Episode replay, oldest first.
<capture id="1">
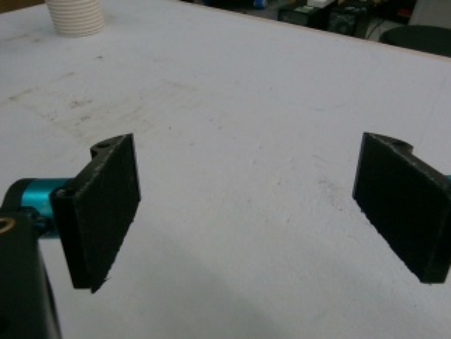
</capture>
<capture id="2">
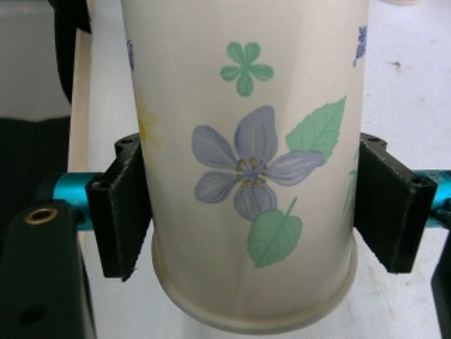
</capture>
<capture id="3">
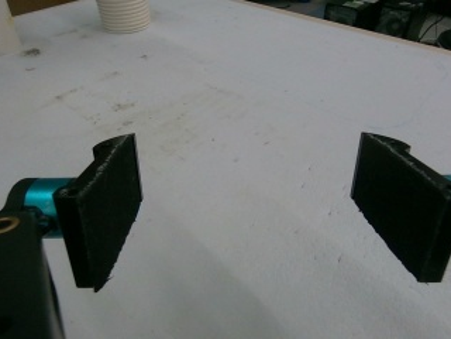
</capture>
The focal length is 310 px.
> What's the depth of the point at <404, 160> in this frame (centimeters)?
8.6
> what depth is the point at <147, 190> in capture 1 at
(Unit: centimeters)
21.5
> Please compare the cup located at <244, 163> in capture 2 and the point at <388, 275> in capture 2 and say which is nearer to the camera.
cup located at <244, 163> in capture 2
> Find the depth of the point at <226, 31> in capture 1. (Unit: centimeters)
45.4
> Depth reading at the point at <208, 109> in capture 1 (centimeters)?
29.3
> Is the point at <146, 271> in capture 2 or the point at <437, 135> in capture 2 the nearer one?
point at <146, 271> in capture 2
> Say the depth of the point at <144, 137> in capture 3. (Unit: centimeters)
26.3
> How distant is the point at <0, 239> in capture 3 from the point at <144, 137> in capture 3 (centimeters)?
20.6
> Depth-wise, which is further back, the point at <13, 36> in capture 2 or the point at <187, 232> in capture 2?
point at <13, 36> in capture 2
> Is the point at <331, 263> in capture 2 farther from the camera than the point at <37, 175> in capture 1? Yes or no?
no
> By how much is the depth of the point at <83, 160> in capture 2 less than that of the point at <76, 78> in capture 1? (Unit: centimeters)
14.3
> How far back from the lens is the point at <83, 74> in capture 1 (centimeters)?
35.2
